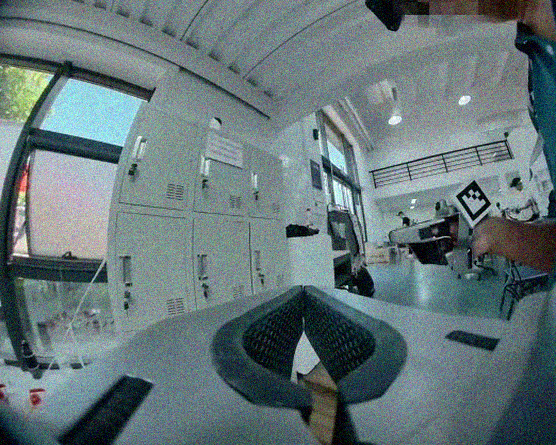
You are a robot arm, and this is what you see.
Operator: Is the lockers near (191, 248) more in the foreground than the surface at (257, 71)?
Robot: yes
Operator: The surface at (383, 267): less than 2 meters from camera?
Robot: no
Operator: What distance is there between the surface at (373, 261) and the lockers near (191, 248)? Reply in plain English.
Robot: approx 4.8 meters
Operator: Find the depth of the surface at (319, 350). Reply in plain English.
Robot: The camera is 0.1 meters from the surface at (319, 350).
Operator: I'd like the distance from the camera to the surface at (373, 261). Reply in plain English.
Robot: That's 4.2 meters.
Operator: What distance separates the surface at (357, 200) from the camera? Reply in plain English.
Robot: 5.3 meters.
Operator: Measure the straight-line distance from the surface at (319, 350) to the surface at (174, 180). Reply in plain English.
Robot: My estimate is 0.8 meters.
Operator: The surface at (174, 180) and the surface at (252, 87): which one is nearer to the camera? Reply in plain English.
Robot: Should be the surface at (174, 180).
